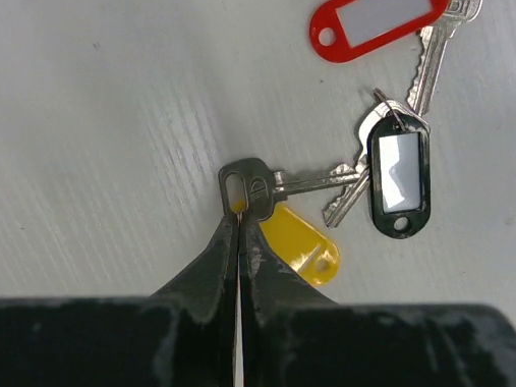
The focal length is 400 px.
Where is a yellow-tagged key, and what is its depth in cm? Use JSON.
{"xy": [298, 244], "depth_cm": 15.4}
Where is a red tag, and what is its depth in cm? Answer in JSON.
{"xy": [400, 1], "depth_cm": 13.4}
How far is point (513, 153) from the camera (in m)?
0.146
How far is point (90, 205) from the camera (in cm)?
15.8
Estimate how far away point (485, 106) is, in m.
0.142
